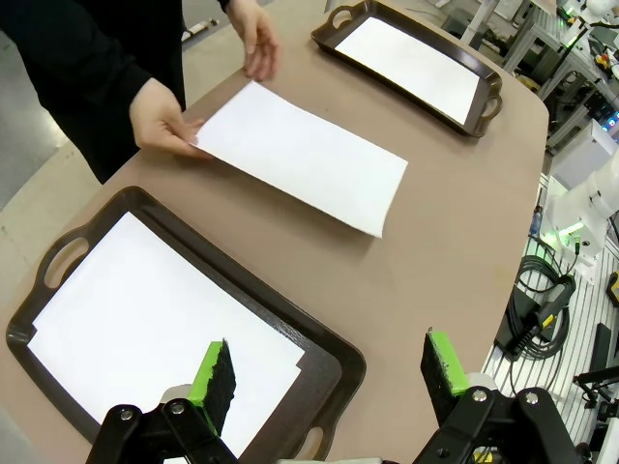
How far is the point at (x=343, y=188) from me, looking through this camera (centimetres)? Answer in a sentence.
Measured from the camera, the point at (x=343, y=188) is 50.9cm away.

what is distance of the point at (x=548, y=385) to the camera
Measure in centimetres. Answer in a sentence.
In camera coordinates, the point at (x=548, y=385) has a depth of 63.7cm.

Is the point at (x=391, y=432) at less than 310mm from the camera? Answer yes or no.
no

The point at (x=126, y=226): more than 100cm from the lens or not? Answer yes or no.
no

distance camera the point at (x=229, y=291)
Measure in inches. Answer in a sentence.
The point at (x=229, y=291) lies at roughly 16.5in from the camera.

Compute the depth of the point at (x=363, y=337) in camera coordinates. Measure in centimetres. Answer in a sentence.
The z-distance from the camera to the point at (x=363, y=337) is 43.4cm.

